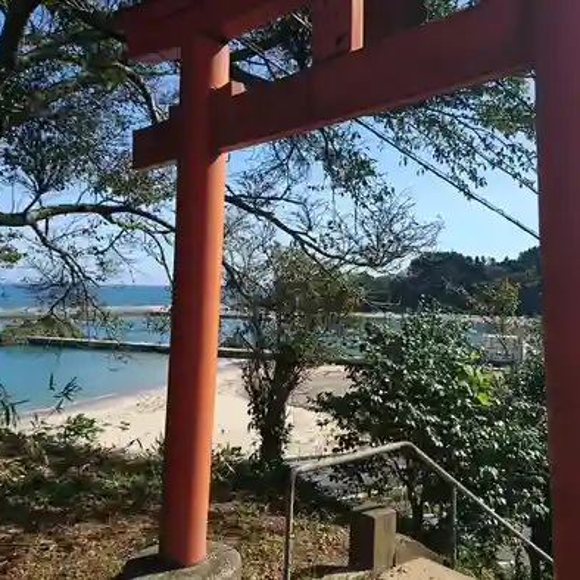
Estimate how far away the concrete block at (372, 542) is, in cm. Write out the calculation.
Endpoints: (372, 505), (372, 571)
True size ≈ 34.2 cm
Size in pixels = 571 - 505 = 66 px
Focal length ≈ 650 px
Depth = focal length × true size / size in pixels = 650 × 34.2 / 66 = 336.8 cm
